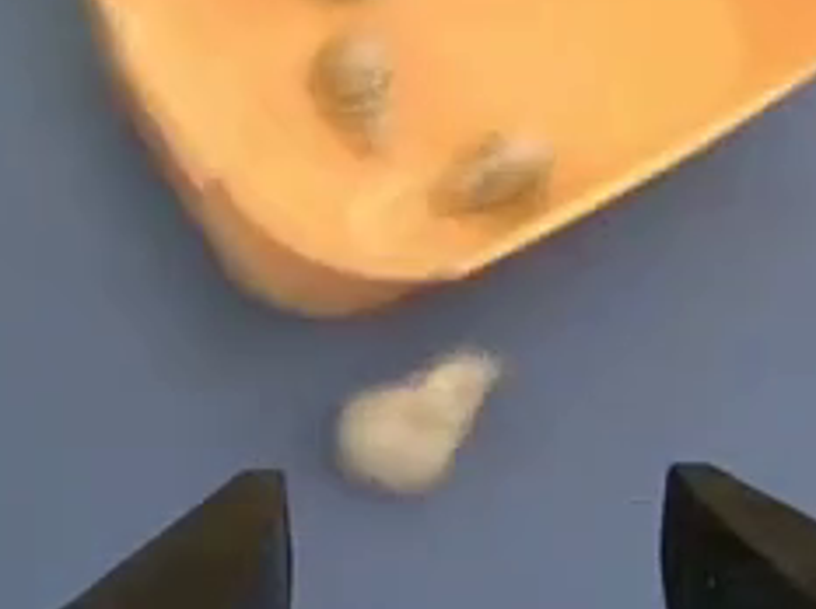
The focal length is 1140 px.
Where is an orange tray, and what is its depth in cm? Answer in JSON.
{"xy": [614, 71], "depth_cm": 25.9}
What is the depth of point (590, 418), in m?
0.24
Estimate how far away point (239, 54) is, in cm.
23.9
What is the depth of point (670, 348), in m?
0.25
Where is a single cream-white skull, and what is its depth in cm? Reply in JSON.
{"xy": [418, 421], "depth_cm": 21.0}
